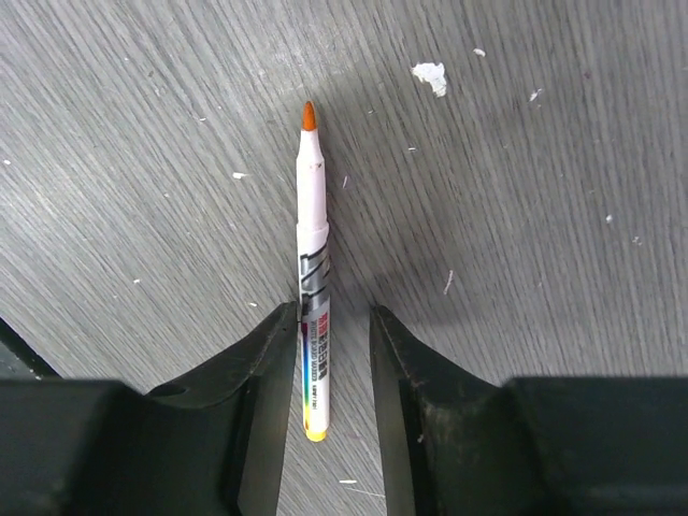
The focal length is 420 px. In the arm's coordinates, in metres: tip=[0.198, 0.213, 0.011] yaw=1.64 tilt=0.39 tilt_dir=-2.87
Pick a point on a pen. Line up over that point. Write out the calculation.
Pen: at (312, 226)
Where the gripper would land: (332, 313)
Gap right in the picture ≈ -0.005 m
Gap up in the picture ≈ 0.035 m
Picture right, in the arm's axes = (cos(yaw), sin(yaw)) = (cos(1.64), sin(1.64)) = (-0.069, 0.998)
Picture up, in the arm's axes = (-sin(yaw), cos(yaw)) = (-0.998, -0.069)
Move = gap right × picture right + gap up × picture up = -0.005 × (-0.069, 0.998) + 0.035 × (-0.998, -0.069) = (-0.035, -0.007) m
Target = tip + move = (0.198, 0.213) + (-0.035, -0.007) = (0.163, 0.206) m
Length of the move = √((-0.035)² + (-0.007)²) = 0.036 m
Lined up to begin with (within 0.02 m)? 0.036 ≥ 0.02, so no
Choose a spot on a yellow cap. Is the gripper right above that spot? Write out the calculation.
Yellow cap: at (316, 435)
Where the gripper would land: (332, 313)
Gap right in the picture ≈ -0.006 m
Gap up in the picture ≈ -0.060 m
Picture right, in the arm's axes = (cos(yaw), sin(yaw)) = (cos(1.64), sin(1.64)) = (-0.069, 0.998)
Picture up, in the arm's axes = (-sin(yaw), cos(yaw)) = (-0.998, -0.069)
Move = gap right × picture right + gap up × picture up = -0.006 × (-0.069, 0.998) + (-0.060) × (-0.998, -0.069) = (0.060, -0.002) m
Target = tip + move = (0.198, 0.213) + (0.060, -0.002) = (0.258, 0.211) m
Length of the move = √(0.060² + (-0.002)²) = 0.060 m
Lined up (within 0.02 m)? 0.060 ≥ 0.02, so no
